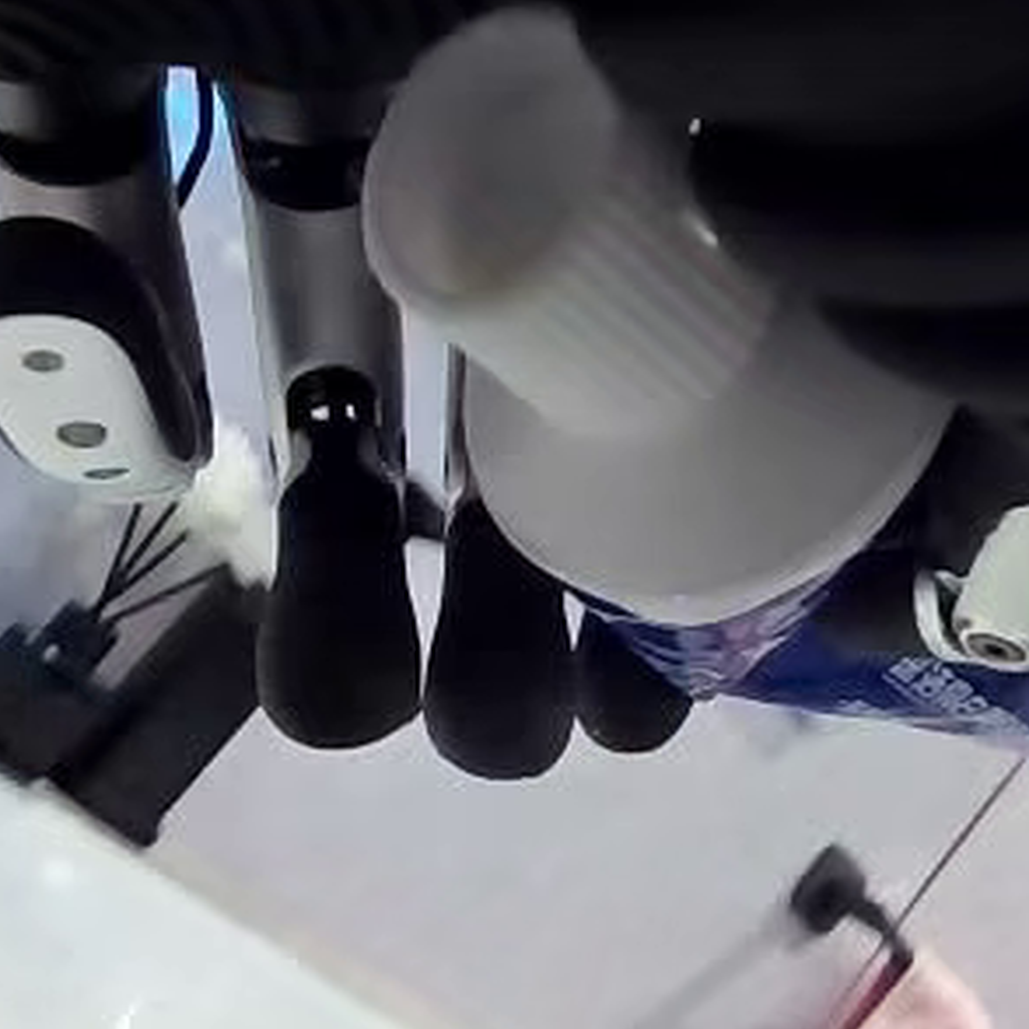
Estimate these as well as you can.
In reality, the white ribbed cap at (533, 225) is 1.8 cm wide.
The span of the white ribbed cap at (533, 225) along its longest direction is 2.8 cm.
